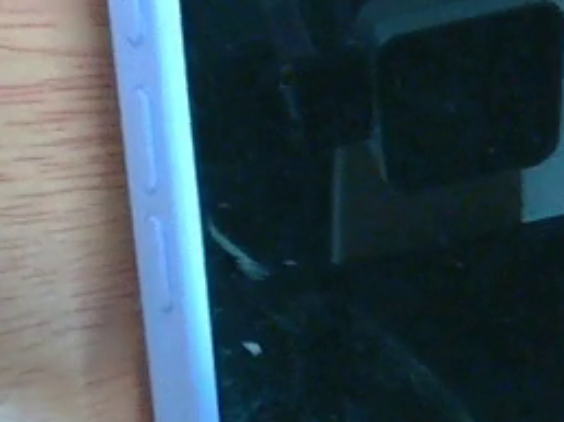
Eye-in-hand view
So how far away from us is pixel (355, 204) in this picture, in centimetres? around 11.3 cm
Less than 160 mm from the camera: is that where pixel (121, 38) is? yes
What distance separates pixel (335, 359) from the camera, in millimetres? around 112 mm
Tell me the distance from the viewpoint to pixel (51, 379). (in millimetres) around 99 mm
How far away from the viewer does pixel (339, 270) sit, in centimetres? around 11.2 cm
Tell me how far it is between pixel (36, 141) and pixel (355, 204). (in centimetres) around 4.1 cm
